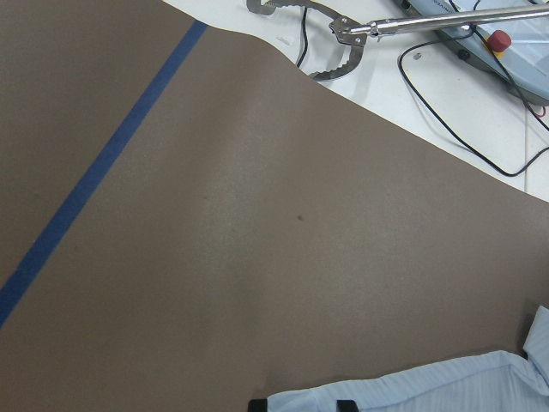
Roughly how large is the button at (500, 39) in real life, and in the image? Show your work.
Actual span ≈ 2.8 cm
Opposite edges: (492, 48), (507, 33)
Span in the image = √((507 - 492)² + (48 - 33)²) = 21 px
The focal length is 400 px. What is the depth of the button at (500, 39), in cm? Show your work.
Distance from the camera = focal length × actual span / span in the image = 400 × 2.8 / 21 = 53.3 cm
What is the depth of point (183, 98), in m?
0.264
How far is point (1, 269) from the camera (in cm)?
19.1
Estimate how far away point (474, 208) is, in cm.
31.0
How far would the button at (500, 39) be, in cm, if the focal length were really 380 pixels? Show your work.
Distance from the camera = focal length × actual span / span in the image = 380 × 2.8 / 21 = 50.7 cm
